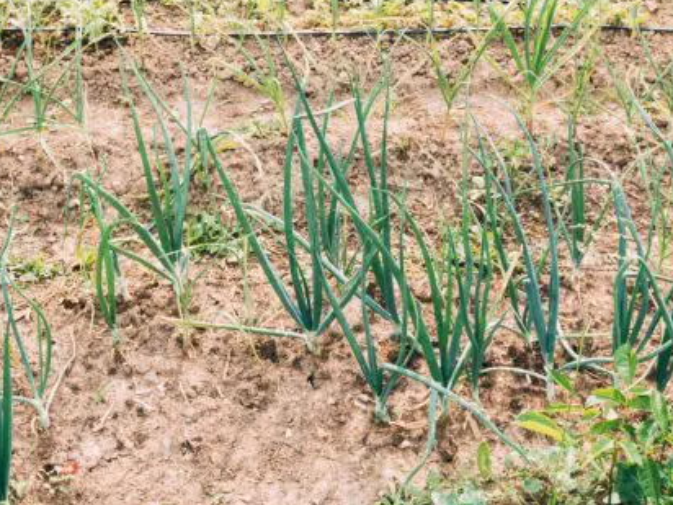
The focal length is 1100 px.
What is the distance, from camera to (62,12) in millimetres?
3551

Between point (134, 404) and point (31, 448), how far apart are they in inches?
8.8

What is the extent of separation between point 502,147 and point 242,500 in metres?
1.26

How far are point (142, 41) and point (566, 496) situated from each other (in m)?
2.06

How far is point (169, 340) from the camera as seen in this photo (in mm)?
2481

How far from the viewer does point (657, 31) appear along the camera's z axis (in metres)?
3.44

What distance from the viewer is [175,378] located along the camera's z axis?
7.88 feet

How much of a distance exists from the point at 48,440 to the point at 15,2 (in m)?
1.89

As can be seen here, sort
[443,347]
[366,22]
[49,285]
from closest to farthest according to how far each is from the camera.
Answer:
[443,347] → [49,285] → [366,22]

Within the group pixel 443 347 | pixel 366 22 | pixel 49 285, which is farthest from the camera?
pixel 366 22

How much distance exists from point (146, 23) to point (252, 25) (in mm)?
365

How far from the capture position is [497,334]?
245 cm

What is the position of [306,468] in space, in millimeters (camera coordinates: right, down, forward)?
(-60, 429, 2201)

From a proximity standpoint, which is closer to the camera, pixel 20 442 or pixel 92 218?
pixel 20 442

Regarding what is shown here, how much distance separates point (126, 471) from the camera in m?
2.21

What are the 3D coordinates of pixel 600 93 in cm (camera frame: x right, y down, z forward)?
(78, -47, 320)

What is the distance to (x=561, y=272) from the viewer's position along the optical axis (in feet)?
8.43

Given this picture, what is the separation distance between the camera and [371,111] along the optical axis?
3148mm

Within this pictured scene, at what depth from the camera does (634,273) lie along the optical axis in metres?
2.20

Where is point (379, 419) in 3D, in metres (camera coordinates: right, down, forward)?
(0.09, 0.35, 2.28)

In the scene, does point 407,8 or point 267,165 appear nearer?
point 267,165

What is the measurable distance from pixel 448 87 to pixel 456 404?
102 centimetres

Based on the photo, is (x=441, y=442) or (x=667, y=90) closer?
(x=441, y=442)
